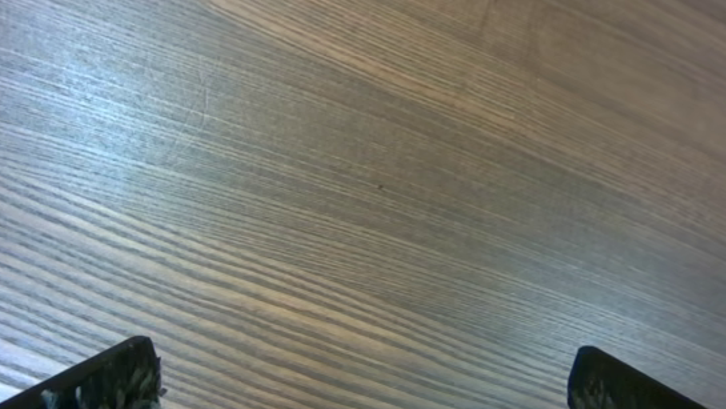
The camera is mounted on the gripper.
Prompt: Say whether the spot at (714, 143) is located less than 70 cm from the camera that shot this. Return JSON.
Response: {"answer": true}

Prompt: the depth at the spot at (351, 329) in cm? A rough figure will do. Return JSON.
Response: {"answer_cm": 25}

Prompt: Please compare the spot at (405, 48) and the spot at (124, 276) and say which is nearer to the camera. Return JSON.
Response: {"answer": "spot at (124, 276)"}

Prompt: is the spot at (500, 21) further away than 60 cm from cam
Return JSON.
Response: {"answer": false}

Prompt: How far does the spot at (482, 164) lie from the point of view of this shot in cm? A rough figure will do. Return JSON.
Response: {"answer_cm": 27}

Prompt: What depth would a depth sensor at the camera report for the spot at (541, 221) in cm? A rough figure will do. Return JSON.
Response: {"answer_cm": 28}

